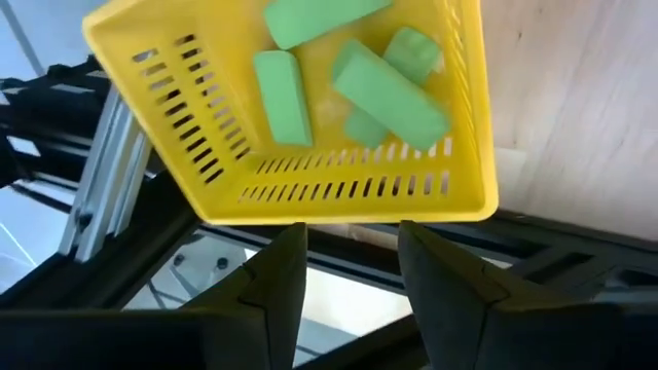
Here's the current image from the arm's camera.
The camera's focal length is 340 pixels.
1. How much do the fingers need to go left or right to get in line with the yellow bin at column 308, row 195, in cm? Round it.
Left: 2 cm
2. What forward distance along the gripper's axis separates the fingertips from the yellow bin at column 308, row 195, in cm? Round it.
6 cm
